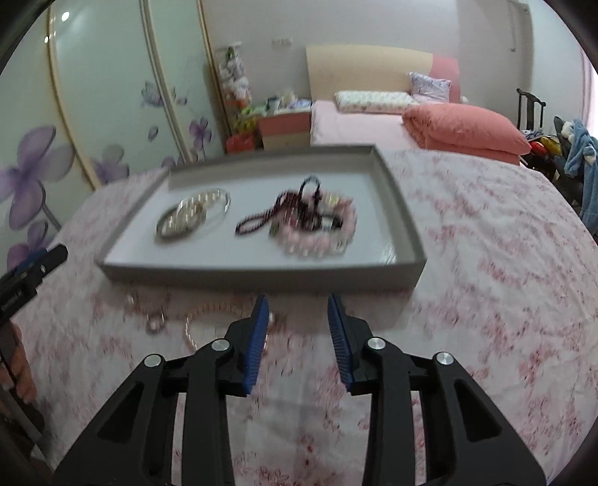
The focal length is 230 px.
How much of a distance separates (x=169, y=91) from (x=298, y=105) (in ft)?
3.505

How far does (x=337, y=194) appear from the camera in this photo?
243 mm

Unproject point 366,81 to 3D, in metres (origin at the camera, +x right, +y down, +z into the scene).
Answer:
(0.599, -1.430, 1.622)

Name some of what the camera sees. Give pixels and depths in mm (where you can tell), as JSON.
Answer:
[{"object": "pearl bracelet", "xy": [193, 215]}, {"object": "grey tray", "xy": [262, 271], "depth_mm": 152}, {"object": "pink bead necklace", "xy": [209, 318]}]

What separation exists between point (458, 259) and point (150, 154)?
1.497 meters

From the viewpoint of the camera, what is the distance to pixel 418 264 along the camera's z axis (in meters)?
0.139

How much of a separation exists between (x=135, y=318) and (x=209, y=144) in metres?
1.955

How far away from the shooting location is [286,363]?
137 mm

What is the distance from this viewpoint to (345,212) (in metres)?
0.221

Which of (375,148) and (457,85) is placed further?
(457,85)

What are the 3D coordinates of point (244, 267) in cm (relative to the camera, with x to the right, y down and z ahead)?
(-3.7, 1.7, 15.4)

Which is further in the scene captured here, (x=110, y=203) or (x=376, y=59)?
(x=376, y=59)

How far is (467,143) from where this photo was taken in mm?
821

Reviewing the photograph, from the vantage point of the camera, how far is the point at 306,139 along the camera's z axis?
182.2 centimetres

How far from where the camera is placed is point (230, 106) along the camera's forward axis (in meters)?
1.825

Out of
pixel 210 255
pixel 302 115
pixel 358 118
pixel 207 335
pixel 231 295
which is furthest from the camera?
pixel 302 115

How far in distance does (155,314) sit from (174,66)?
179.8 centimetres

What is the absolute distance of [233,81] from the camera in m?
1.593
